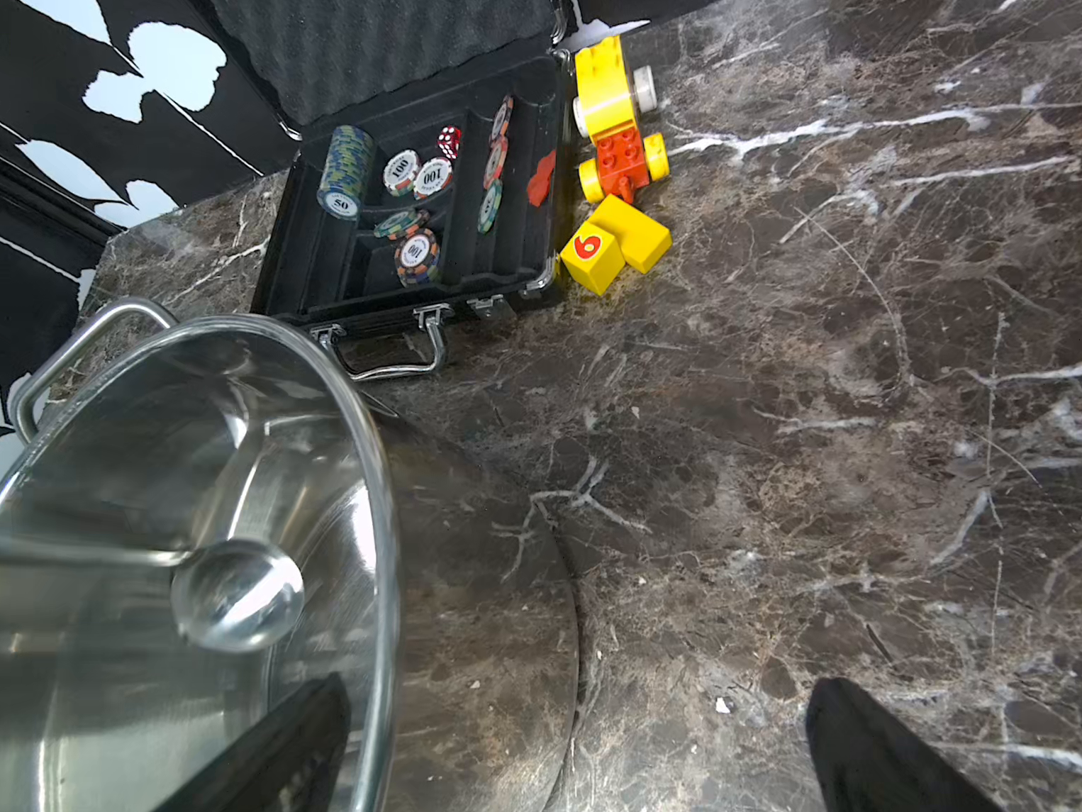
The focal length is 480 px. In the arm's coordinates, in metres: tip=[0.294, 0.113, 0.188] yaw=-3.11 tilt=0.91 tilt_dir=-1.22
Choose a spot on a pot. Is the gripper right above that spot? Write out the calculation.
Pot: pixel (64, 710)
Where the gripper would land: (702, 656)
Error right in the picture ≈ -0.297 m
Error up in the picture ≈ -0.026 m
Picture right, in the arm's axes = (cos(yaw), sin(yaw)) = (cos(-3.11), sin(-3.11)) = (-1.000, -0.032)
Picture up, in the arm's axes = (-sin(yaw), cos(yaw)) = (0.032, -1.000)
Move = error right × picture right + error up × picture up = -0.297 × (-1.000, -0.032) + (-0.026) × (0.032, -1.000) = (0.296, 0.036) m
Target = tip + move = (0.294, 0.113) + (0.296, 0.036) = (0.590, 0.149) m
Distance to move = √(0.296² + 0.036²) = 0.298 m
Lined up (within 0.02 m)? 0.298 ≥ 0.02, so no
